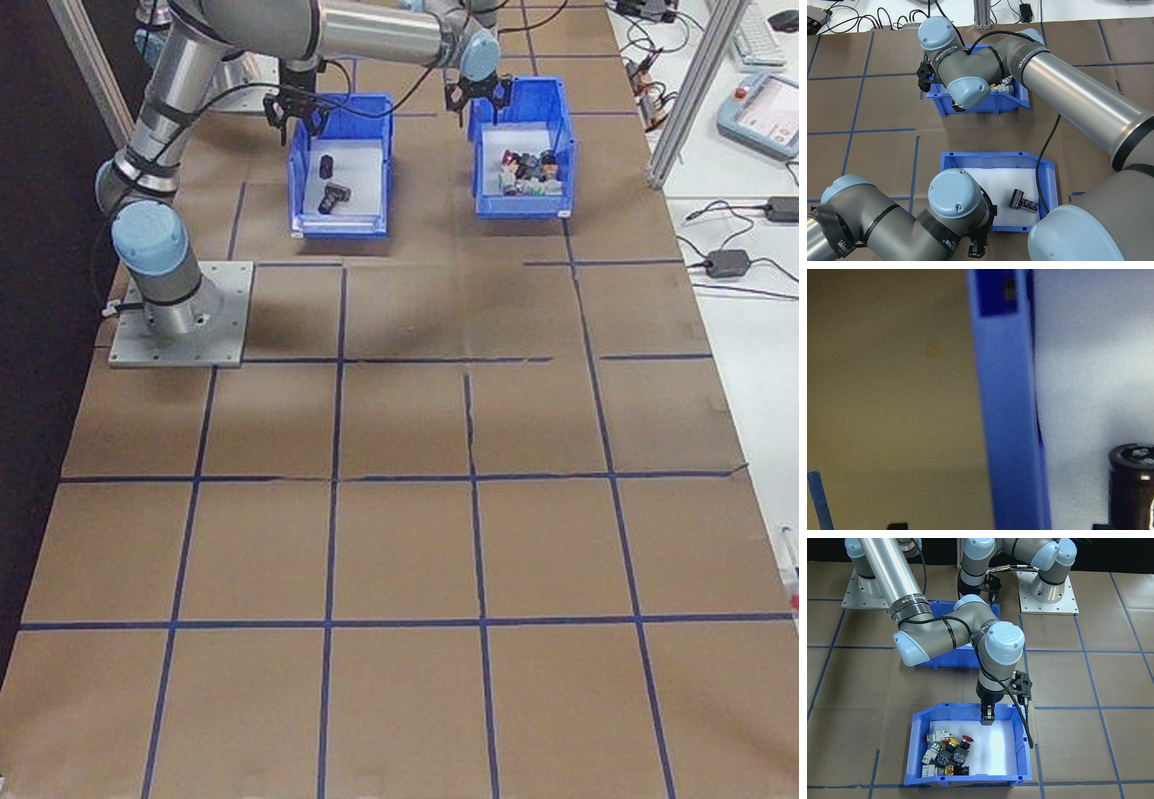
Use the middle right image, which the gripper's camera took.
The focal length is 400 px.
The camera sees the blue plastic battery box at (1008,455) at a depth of 9 centimeters.
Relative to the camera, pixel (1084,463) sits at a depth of 20 centimeters.
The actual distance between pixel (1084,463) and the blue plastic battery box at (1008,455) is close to 12 centimeters.
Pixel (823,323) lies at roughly 23 centimeters from the camera.
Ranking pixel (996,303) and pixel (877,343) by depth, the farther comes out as pixel (877,343).
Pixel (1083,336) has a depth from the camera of 19 centimeters.
